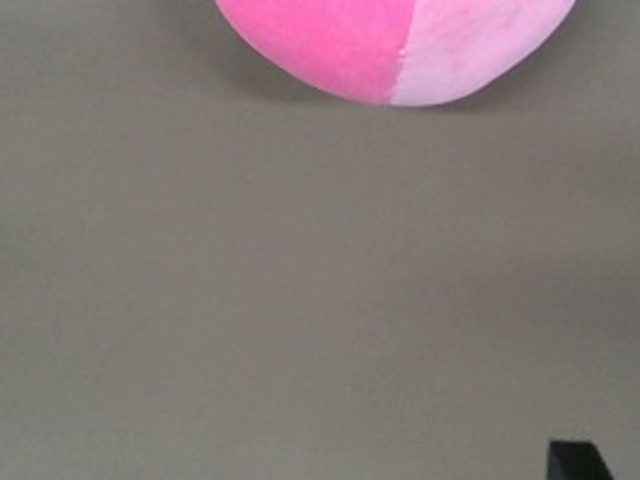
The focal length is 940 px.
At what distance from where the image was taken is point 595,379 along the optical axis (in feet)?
1.944

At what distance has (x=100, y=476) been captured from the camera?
2.060 ft

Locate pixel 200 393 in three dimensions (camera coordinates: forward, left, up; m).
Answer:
(0.605, 0.075, -0.094)

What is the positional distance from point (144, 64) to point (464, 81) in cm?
19.7

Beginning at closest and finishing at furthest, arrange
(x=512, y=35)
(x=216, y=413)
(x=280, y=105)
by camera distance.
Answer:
(x=512, y=35) < (x=280, y=105) < (x=216, y=413)

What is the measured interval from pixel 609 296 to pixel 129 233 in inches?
11.53

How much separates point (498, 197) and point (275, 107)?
14.2cm

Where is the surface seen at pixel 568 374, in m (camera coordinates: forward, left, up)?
(0.592, -0.154, -0.082)

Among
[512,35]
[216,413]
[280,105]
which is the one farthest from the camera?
[216,413]

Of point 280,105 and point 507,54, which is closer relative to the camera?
point 507,54

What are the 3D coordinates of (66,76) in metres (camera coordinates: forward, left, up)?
(0.540, 0.147, 0.095)

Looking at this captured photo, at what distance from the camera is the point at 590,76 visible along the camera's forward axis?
20.85 inches

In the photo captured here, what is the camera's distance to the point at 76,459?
2.048 feet

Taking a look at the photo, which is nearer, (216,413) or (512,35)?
(512,35)

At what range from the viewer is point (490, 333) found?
0.584 metres

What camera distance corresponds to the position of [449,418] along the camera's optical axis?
60.5 centimetres

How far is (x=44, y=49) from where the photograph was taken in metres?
0.536

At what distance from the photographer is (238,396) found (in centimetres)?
60.5

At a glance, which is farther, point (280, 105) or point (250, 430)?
point (250, 430)

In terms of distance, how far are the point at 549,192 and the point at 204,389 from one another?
0.245 m

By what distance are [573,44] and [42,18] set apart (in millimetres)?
304

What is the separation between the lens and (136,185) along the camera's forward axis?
561 millimetres

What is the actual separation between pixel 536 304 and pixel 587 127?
0.113 metres
